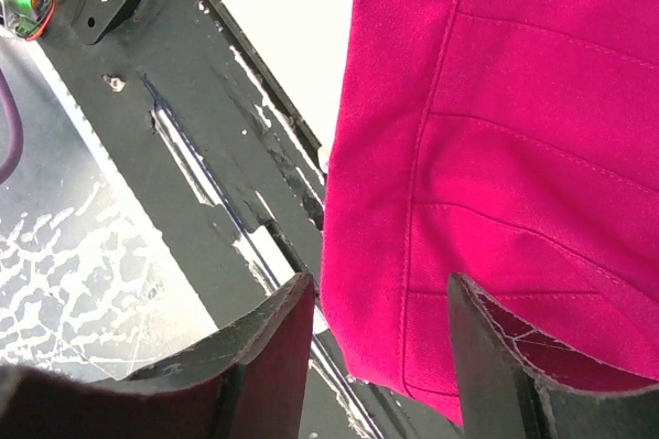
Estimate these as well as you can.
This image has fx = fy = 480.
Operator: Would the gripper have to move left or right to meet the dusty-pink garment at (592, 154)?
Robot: Right.
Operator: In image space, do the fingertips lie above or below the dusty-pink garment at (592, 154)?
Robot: Below.
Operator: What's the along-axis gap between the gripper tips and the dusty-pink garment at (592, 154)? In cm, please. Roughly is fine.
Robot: Roughly 6 centimetres.
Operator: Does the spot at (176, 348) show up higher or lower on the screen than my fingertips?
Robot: Lower.
